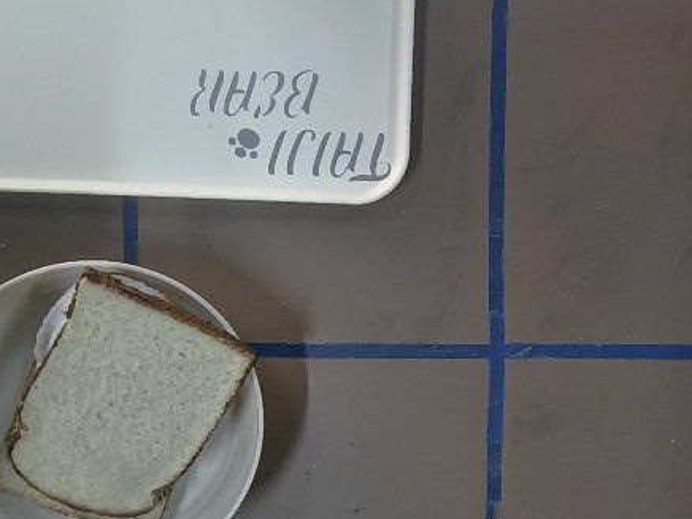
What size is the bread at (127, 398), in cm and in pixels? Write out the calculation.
True size ≈ 14.6 cm
Edge pixels: (72, 508), (173, 307)
Size in pixels = √((173 - 72)² + (508 - 307)²) = 225 px
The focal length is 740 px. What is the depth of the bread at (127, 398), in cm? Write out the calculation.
Distance = focal length × true size / size in pixels = 740 × 14.6 / 225 = 48.0 cm
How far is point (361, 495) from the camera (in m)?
0.502
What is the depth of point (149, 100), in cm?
48.4
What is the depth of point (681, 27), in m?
0.477
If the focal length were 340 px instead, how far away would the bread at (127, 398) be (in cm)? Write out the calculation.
Distance = focal length × true size / size in pixels = 340 × 14.6 / 225 = 22.1 cm
